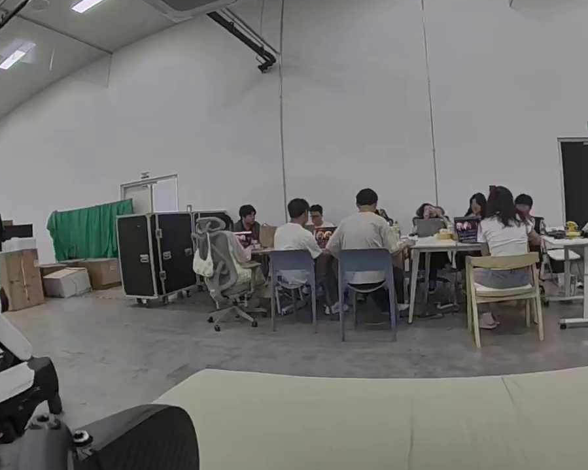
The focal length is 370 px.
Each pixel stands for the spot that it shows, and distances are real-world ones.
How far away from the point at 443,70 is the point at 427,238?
323.5cm

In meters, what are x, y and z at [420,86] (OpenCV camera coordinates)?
(1.932, -2.424, 5.432)

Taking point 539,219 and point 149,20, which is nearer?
point 539,219

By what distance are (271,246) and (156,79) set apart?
5276mm

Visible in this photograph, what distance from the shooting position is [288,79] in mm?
6289

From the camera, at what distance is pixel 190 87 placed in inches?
279.01

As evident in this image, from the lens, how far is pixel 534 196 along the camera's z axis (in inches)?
191.68

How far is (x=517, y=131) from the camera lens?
490.0cm

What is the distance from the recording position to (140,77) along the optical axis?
24.870 ft

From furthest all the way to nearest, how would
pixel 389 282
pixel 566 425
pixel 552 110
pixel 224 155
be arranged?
pixel 224 155
pixel 552 110
pixel 389 282
pixel 566 425

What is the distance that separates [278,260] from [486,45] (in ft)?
15.79

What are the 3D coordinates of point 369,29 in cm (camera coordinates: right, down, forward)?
(109.3, -354.6, 569.2)

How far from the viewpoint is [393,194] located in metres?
5.72

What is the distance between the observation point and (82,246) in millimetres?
8071

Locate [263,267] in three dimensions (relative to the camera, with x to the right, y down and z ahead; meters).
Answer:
(-0.352, 0.355, 4.215)

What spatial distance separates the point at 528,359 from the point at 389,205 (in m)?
3.94

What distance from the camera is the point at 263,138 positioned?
652.1 centimetres

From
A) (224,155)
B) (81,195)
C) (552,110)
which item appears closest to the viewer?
(552,110)

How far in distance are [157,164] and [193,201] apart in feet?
4.06

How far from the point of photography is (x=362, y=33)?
5744 millimetres

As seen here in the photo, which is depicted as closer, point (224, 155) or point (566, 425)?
point (566, 425)

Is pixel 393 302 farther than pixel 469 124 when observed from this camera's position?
No

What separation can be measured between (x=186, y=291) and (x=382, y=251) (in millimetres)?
4308
